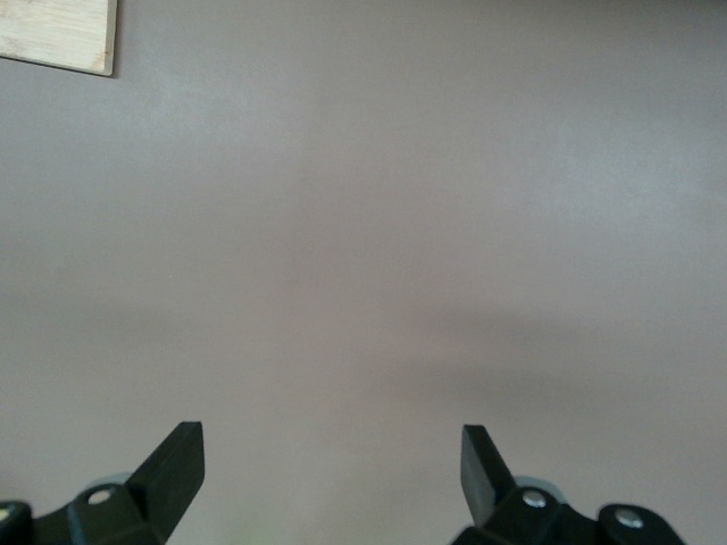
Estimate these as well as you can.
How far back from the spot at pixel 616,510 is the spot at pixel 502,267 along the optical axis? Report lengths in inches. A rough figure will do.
Approx. 18 in
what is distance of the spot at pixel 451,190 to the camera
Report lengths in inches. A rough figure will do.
Approx. 21 in
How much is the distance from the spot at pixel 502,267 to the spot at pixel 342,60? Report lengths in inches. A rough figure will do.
Approx. 12 in
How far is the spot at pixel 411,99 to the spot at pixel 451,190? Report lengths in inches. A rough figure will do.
Approx. 5 in
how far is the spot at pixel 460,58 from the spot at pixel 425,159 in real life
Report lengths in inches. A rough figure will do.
Approx. 5 in
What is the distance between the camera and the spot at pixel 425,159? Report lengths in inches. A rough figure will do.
Approx. 21 in
